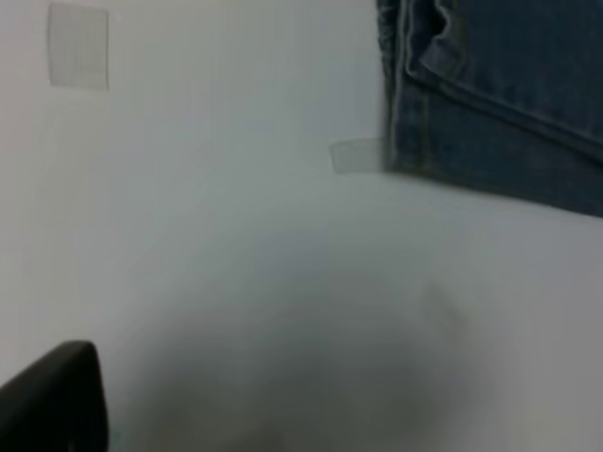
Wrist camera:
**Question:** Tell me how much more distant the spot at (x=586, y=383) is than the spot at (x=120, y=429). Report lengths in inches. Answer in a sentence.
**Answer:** The front-to-back separation from the spot at (x=120, y=429) back to the spot at (x=586, y=383) is 2.2 in.

